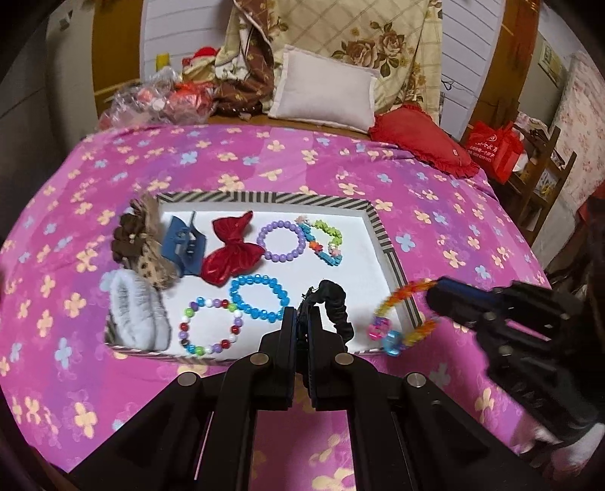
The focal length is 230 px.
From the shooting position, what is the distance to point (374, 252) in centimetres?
32.9

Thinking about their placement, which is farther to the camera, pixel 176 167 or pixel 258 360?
pixel 176 167

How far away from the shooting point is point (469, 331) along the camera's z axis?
0.263 metres

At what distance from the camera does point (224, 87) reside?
25.55 inches

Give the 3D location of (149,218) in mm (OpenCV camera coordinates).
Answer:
(-181, -42, 231)

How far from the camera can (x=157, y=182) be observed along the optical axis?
14.37 inches

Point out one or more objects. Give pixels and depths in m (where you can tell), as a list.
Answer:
- black scrunchie (337, 302): 0.128 m
- blue bead bracelet (259, 298)
- pink flowered bed (265, 162): 0.446 m
- purple bead bracelet (282, 241)
- red bow (231, 253): 0.262 m
- multicoloured bead bracelet (212, 327)

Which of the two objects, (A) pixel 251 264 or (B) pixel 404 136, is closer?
(A) pixel 251 264

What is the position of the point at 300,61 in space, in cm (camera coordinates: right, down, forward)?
(-0.9, -77.7, 70.3)

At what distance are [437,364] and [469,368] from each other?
60 millimetres

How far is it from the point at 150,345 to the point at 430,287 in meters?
0.236

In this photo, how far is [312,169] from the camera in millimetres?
430

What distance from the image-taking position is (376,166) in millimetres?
515

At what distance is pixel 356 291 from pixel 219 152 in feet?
1.342

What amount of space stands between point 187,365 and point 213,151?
1.444 ft

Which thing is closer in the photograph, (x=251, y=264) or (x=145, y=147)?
(x=251, y=264)

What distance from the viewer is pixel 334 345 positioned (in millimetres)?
88

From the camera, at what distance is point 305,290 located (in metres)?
0.272
